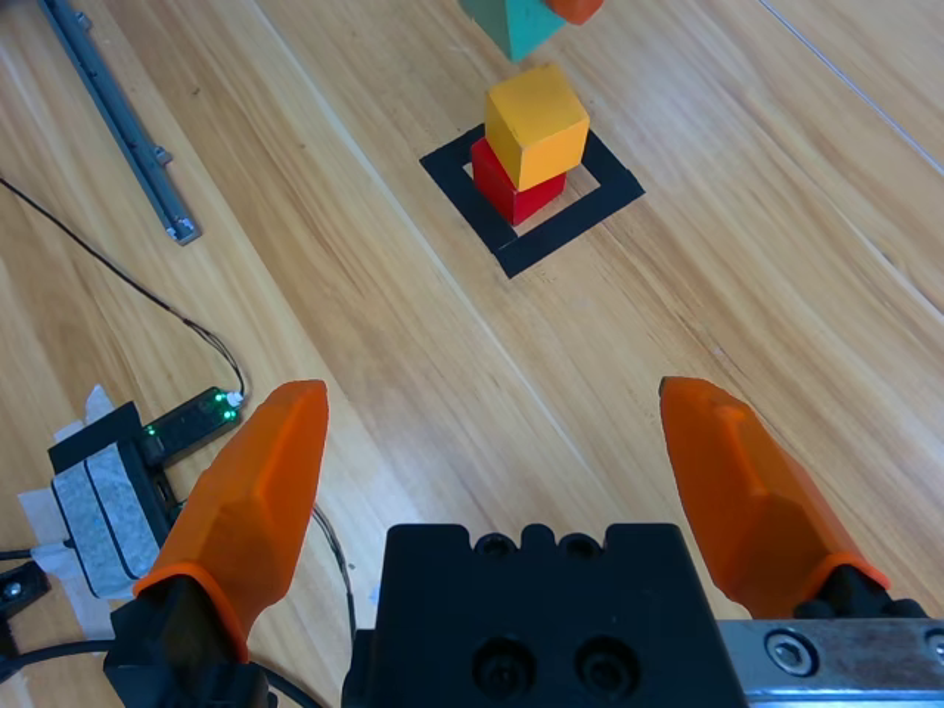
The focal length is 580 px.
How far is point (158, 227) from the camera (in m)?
0.370
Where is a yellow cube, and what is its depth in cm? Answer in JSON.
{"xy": [539, 124], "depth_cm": 28.3}
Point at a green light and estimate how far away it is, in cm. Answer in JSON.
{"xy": [193, 421], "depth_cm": 32.4}
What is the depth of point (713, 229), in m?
0.349
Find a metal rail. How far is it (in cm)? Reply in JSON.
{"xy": [123, 124], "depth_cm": 37.7}
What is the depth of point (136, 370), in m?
0.347
